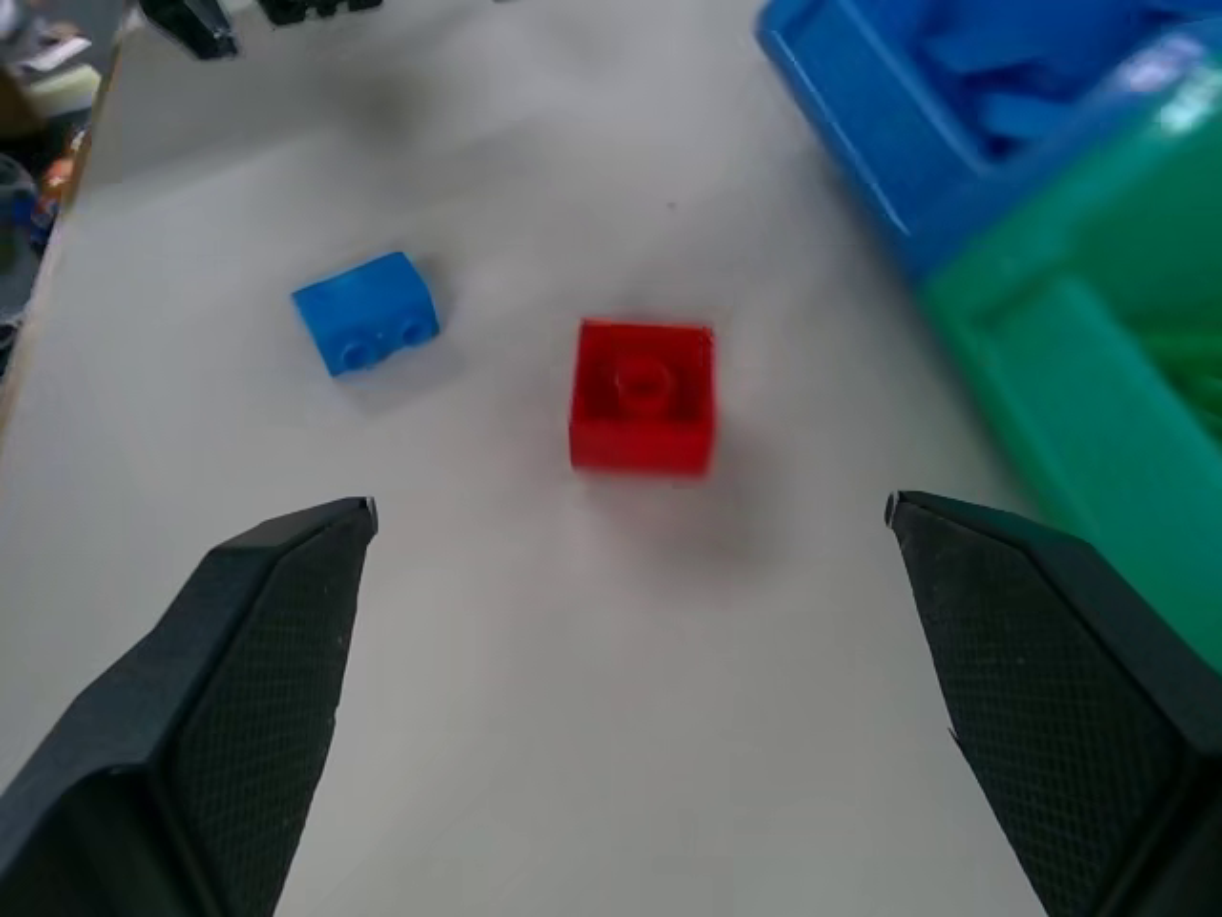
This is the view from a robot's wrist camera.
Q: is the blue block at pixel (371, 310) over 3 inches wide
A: No
